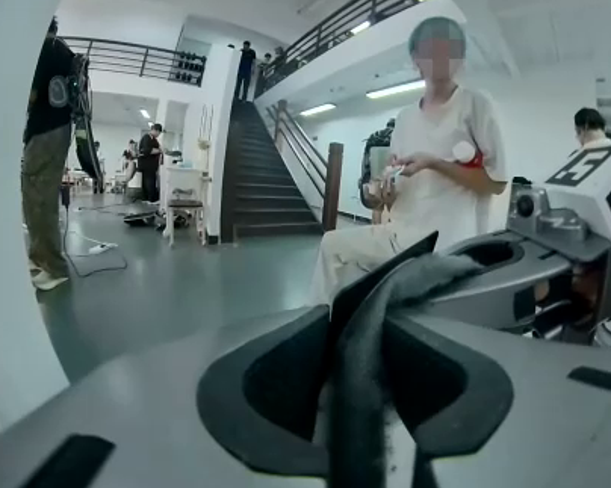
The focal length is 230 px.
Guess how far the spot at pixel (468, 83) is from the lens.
Maybe 2.074 meters.
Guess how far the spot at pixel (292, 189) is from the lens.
Maybe 3.468 meters.
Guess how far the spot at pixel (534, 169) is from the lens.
Maybe 1.707 meters.
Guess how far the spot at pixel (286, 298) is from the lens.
Maybe 1.492 meters.
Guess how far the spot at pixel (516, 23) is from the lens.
Maybe 0.859 meters.
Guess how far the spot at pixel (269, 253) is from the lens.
Maybe 2.278 meters.
